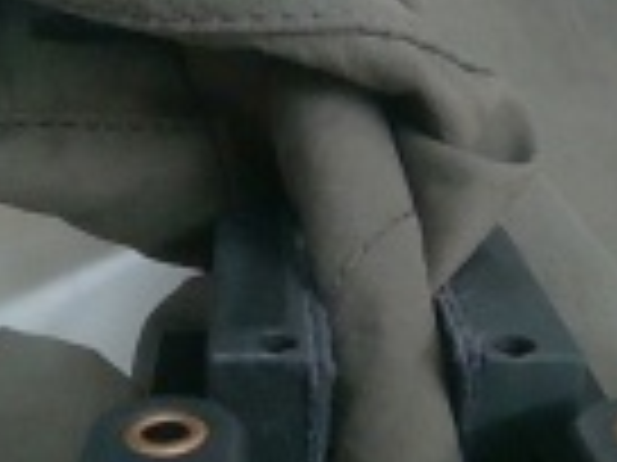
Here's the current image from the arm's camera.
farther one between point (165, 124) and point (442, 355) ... point (165, 124)
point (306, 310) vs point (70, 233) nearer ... point (306, 310)
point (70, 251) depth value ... 192 mm
